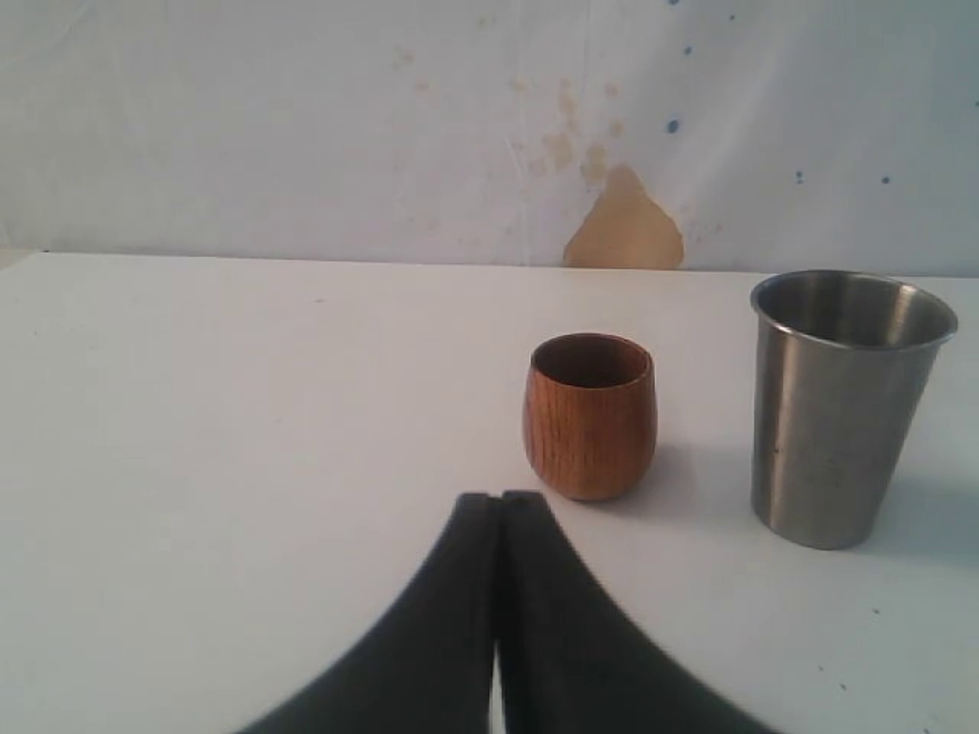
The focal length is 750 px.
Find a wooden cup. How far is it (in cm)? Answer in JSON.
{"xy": [592, 418], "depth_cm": 39.5}
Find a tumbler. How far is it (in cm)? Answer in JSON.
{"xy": [840, 404], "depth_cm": 34.5}
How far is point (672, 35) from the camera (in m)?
0.60
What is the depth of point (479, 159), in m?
0.67
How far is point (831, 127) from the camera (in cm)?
61.6
